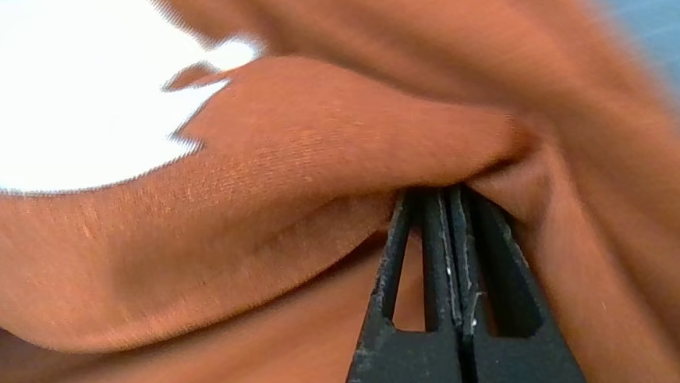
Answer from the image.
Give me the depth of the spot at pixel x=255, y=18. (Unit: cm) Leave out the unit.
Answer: 15.6
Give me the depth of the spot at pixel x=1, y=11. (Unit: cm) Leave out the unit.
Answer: 18.0
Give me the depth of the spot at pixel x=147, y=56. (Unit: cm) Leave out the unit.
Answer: 16.5
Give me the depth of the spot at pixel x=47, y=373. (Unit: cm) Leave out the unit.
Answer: 15.9
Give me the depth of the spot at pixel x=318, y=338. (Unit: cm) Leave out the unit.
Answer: 13.2
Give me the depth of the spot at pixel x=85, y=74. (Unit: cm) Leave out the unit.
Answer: 16.9
